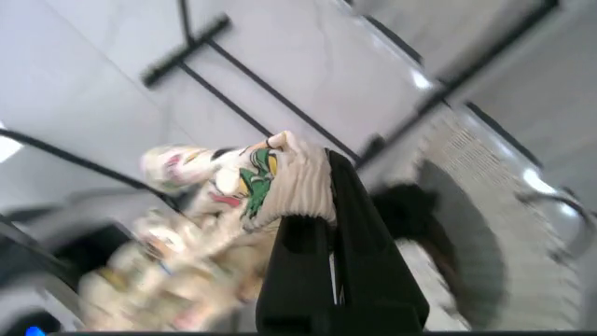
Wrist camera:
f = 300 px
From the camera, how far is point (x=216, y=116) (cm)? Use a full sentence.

The depth at point (x=216, y=116) is 102.9 centimetres.

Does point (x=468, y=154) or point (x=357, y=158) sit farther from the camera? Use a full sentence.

Comparing point (x=357, y=158) and point (x=468, y=154), the more distant object is point (x=357, y=158).

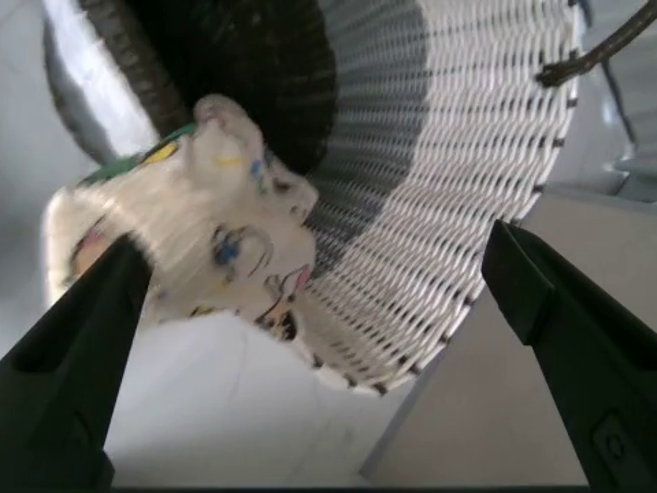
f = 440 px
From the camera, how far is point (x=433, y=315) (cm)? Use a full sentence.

The depth at point (x=433, y=315) is 35.3 centimetres.

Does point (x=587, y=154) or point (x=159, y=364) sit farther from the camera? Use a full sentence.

Comparing point (x=159, y=364) and point (x=587, y=154), the more distant object is point (x=587, y=154).

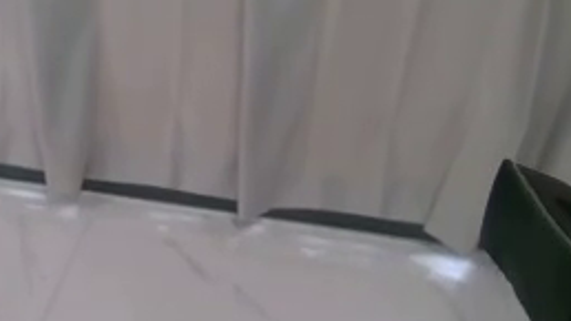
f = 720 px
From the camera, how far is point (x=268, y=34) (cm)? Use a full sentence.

The depth at point (x=268, y=34) is 133.6 centimetres.

